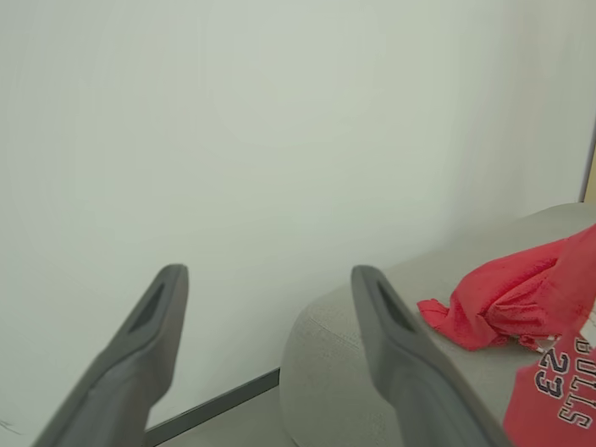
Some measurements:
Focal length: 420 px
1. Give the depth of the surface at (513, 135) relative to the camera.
approx. 143.3cm
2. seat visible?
yes
